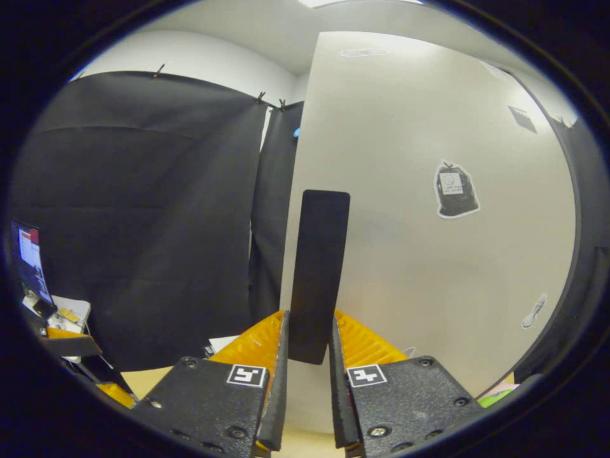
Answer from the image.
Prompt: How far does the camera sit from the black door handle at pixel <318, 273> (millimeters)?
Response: 130 mm

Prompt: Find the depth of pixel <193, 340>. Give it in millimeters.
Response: 761 mm

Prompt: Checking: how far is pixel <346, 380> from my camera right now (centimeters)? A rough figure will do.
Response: 6 cm

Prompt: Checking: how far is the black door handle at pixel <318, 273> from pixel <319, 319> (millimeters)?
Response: 38 mm

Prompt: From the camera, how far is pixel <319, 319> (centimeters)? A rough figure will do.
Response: 13 cm

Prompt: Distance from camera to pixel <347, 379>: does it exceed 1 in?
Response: Yes

